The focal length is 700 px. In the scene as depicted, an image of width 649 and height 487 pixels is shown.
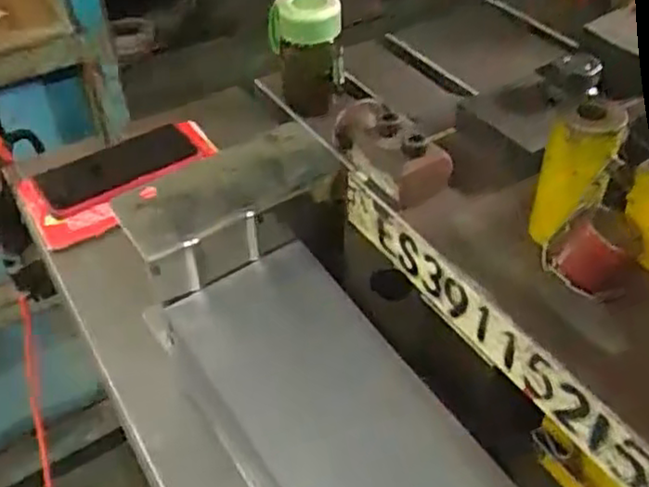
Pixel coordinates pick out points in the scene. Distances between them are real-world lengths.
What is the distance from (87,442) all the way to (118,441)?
0.077 meters

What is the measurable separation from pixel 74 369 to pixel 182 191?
103.6cm

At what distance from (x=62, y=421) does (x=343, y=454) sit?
3.845 feet

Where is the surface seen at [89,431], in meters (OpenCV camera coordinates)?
(-0.509, 0.409, 1.520)

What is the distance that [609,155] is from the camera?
1.325 ft

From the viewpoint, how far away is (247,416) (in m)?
0.484

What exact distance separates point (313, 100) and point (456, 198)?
0.372m

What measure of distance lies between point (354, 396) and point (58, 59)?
72.7cm

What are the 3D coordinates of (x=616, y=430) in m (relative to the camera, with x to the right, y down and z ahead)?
(0.157, 0.101, 0.376)

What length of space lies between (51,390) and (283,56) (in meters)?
0.959

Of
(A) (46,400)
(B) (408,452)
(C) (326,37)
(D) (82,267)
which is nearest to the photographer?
(B) (408,452)

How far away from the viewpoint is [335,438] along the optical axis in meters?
0.476

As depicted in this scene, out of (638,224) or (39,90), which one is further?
(39,90)

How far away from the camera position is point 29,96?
3.366 feet

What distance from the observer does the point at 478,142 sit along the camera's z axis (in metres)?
0.554

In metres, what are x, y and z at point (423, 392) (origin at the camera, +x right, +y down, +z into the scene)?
(0.067, 0.101, 0.476)

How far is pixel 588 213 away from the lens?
0.422 meters

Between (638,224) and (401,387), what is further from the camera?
(401,387)

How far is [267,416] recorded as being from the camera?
0.484 m

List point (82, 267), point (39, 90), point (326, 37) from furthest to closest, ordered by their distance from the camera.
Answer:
1. point (39, 90)
2. point (326, 37)
3. point (82, 267)

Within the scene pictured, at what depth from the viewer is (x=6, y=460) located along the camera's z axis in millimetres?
1470

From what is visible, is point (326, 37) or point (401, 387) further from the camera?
point (326, 37)

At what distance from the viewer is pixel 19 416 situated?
4.488ft
